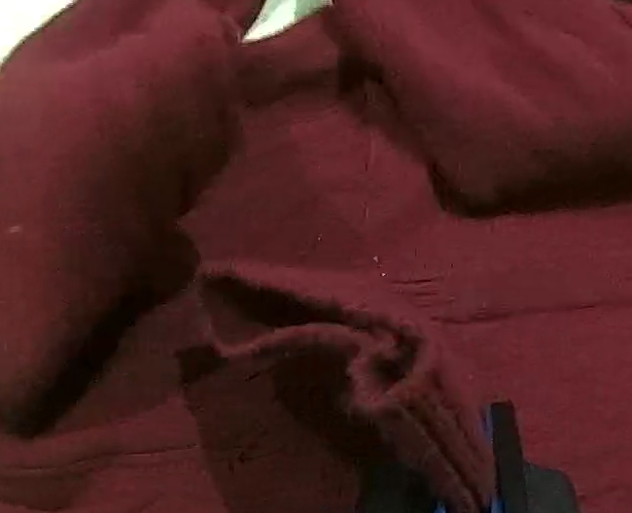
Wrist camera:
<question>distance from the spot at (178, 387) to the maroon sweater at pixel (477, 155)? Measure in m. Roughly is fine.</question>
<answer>I get 0.11 m.</answer>
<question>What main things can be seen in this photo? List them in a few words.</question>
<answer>maroon knitted garment, black and blue gripper</answer>
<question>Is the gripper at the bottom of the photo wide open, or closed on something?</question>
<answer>closed on something</answer>
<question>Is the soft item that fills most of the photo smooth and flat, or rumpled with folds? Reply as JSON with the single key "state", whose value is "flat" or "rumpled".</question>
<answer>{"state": "rumpled"}</answer>
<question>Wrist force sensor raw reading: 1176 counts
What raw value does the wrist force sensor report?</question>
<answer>1176 counts</answer>
